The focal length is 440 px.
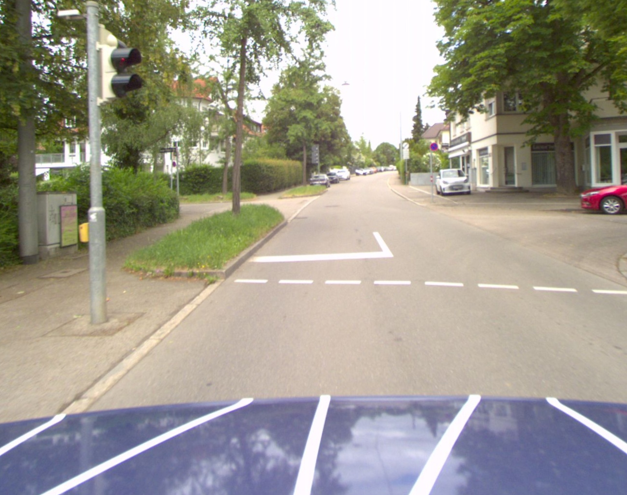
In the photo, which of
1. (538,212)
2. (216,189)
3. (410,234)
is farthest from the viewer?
(216,189)

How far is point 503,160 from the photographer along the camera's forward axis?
986 inches

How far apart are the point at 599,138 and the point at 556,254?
12.8 m

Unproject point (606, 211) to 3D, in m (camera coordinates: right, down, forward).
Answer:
(9.65, -1.22, 14.28)

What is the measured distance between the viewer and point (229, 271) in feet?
25.2

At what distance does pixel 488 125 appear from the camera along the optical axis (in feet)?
82.5

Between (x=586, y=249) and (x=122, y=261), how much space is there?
32.9 ft

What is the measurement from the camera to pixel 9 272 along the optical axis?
8649 millimetres

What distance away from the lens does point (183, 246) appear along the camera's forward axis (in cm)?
904

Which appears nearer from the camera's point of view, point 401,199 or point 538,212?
point 538,212

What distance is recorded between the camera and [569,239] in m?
11.1

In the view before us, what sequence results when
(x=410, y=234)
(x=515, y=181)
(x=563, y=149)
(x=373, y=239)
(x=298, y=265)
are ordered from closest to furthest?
1. (x=298, y=265)
2. (x=373, y=239)
3. (x=410, y=234)
4. (x=563, y=149)
5. (x=515, y=181)

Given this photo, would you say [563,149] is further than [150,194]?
Yes

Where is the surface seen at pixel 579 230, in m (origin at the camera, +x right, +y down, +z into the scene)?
(7.60, -0.52, 12.50)

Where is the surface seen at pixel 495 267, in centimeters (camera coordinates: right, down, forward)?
(336, 34, 823)

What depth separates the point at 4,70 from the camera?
6483mm

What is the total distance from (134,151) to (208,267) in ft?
46.9

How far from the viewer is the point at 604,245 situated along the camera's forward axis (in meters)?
9.96

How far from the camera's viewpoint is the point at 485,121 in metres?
25.7

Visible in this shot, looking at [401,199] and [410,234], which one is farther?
[401,199]

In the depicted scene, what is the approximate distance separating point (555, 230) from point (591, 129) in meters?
8.08

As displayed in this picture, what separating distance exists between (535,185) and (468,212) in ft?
25.9

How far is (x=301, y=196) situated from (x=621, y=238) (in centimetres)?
2137
